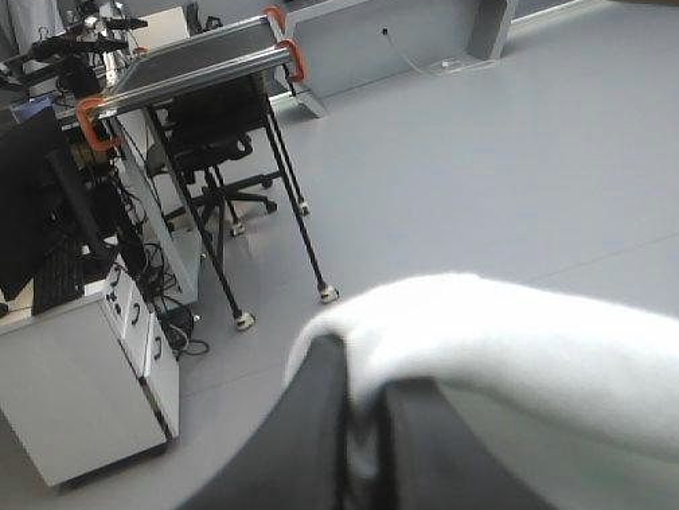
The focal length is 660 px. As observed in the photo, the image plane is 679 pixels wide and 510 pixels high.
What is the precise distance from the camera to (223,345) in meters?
2.676

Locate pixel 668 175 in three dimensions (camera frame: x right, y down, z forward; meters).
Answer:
(1.391, -0.336, 2.770)

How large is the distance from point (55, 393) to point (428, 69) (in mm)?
3846

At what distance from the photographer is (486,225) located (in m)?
2.857

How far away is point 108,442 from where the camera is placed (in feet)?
7.125

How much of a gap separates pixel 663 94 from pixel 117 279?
292.0 cm

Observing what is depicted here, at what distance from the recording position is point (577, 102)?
12.198ft

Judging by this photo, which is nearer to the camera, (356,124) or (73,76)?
(73,76)

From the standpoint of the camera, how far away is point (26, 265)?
2.077 metres

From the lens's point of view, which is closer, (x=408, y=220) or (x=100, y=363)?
(x=100, y=363)

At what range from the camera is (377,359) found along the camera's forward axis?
0.103 metres

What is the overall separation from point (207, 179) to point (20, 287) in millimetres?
1506

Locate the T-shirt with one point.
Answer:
(539, 362)

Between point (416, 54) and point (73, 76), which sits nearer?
point (73, 76)

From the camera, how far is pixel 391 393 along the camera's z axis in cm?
9.5

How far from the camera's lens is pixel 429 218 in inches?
120.21

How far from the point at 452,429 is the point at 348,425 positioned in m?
0.021

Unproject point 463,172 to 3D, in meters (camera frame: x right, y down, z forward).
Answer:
(0.633, -0.420, 3.362)
